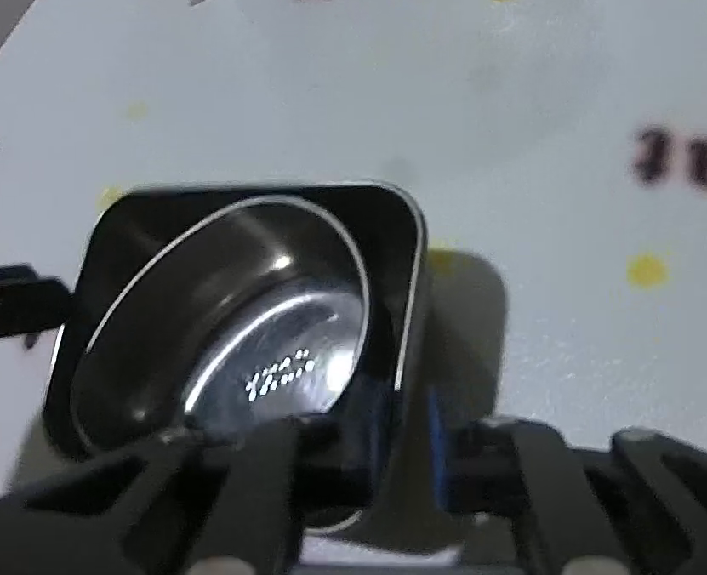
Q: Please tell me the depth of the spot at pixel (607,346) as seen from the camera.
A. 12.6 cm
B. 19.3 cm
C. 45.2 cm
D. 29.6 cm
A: B
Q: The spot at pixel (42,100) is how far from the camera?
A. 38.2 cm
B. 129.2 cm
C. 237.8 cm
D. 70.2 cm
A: A
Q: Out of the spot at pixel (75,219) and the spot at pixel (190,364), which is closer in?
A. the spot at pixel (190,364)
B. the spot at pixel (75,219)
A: A
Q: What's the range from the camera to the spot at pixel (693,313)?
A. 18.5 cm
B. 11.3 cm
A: A
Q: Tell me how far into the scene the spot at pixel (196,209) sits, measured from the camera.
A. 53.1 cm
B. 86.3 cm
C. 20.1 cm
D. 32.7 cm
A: C
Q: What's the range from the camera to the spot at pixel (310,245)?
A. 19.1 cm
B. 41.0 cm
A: A
